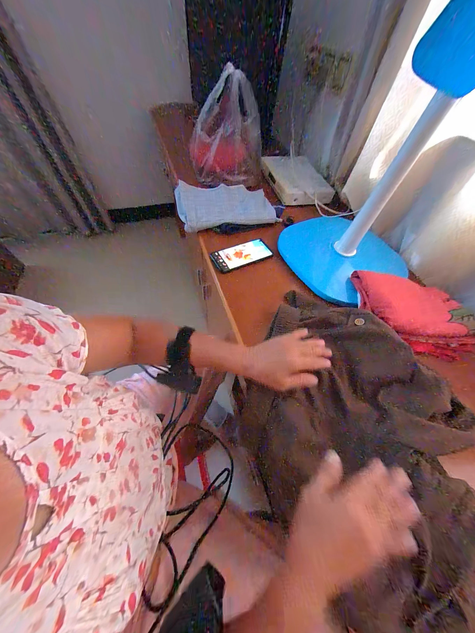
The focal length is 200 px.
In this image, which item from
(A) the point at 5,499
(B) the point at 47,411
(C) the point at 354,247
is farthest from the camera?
(C) the point at 354,247

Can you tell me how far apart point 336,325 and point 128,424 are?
1.251ft

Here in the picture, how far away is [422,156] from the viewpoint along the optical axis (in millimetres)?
486

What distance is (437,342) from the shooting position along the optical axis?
40.8 centimetres

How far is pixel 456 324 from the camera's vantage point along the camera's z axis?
40.2cm

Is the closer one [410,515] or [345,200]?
[410,515]

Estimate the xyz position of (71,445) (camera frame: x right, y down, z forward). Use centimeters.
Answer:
(-15.5, 12.0, 18.9)

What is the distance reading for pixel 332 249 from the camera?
23.05 inches

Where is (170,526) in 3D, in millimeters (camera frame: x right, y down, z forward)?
(-110, 344, 332)

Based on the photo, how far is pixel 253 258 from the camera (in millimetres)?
530

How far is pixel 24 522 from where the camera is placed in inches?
5.55

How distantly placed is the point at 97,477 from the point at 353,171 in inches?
31.77

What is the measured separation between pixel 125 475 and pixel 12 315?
215 mm

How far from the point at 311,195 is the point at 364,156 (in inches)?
7.10

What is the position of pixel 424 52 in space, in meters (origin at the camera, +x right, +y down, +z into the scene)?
(0.235, -0.333, 0.255)

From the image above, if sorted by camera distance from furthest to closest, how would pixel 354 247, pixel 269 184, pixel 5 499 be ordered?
pixel 269 184 → pixel 354 247 → pixel 5 499

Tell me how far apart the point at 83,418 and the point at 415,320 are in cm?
57.1

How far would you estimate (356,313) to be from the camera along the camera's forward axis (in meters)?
0.399

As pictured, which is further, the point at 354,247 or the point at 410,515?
the point at 354,247

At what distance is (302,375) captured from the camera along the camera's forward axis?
314 mm

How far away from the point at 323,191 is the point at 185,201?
45.1cm

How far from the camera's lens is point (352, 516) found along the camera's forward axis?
0.211 m
